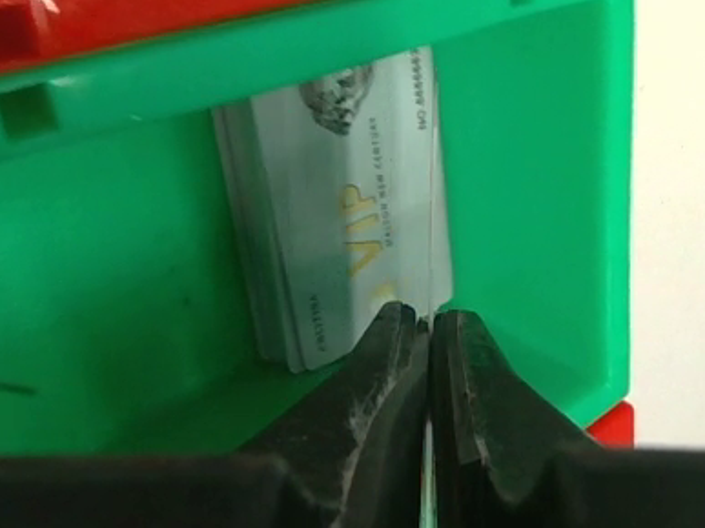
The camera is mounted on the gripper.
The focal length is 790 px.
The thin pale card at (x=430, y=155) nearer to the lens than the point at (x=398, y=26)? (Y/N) N
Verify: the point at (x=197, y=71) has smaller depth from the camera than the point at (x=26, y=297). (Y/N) Y
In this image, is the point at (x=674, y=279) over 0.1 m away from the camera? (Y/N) Y
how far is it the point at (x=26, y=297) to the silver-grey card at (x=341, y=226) About 0.078 m
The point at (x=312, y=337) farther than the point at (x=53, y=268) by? About 0.030 m
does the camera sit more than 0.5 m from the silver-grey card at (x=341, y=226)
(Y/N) N
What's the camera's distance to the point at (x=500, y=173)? About 0.204 m
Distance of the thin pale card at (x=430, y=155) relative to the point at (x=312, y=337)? About 0.061 m
